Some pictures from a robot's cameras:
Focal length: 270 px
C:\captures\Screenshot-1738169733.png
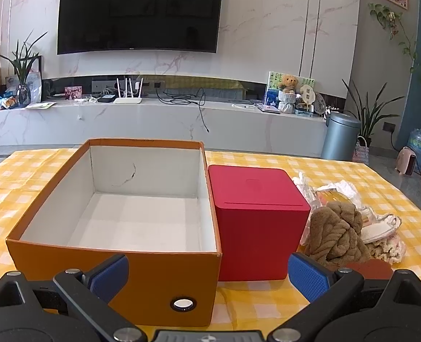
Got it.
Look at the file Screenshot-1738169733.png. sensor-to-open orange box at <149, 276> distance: 0.22 m.
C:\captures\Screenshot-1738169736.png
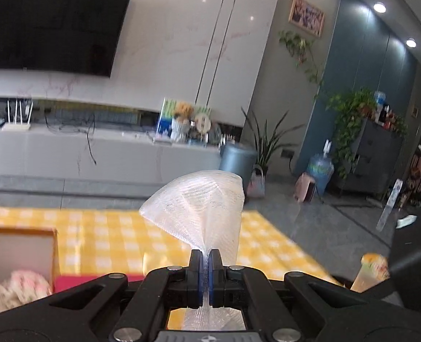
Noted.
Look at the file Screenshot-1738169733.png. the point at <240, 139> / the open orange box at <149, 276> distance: 1.64 m.
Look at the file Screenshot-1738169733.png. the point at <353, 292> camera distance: 0.08 m.
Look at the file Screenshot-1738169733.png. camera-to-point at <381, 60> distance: 1.85 m.
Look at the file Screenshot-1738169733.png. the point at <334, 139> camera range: 1.68 m.
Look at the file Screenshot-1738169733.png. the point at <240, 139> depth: 1.81 m.
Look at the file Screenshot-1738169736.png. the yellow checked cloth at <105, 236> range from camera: 0.51 m.
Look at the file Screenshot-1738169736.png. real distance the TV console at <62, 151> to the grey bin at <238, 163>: 1.11 m.
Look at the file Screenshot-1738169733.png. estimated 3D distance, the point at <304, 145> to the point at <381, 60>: 1.12 m.
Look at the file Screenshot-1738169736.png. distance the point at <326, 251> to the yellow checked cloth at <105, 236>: 1.39 m.
